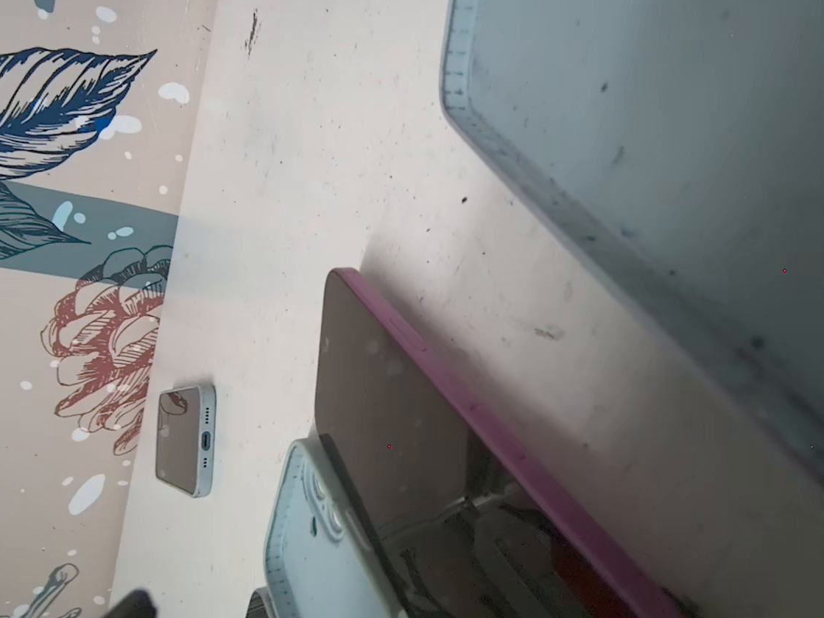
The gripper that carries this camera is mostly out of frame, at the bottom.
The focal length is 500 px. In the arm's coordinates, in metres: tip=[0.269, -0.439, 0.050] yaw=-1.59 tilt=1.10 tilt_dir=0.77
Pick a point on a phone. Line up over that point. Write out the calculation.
Phone: pixel (188, 403)
Spot straight below the gripper: (499, 589)
Offset right in the image ≈ -0.313 m
Offset up in the image ≈ 0.059 m
Image right, in the arm's axes = (cos(yaw), sin(yaw)) = (cos(-1.59), sin(-1.59)) = (-0.019, -1.000)
Image up, in the arm's axes = (-sin(yaw), cos(yaw)) = (1.000, -0.019)
Move = offset right × image right + offset up × image up = -0.313 × (-0.019, -1.000) + 0.059 × (1.000, -0.019) = (0.065, 0.312) m
New position = tip + move = (0.269, -0.439) + (0.065, 0.312) = (0.334, -0.127) m
Length of the move = √(0.065² + 0.312²) = 0.319 m
Lined up before the move (within 0.02 m)? 0.319 ≥ 0.02, so no
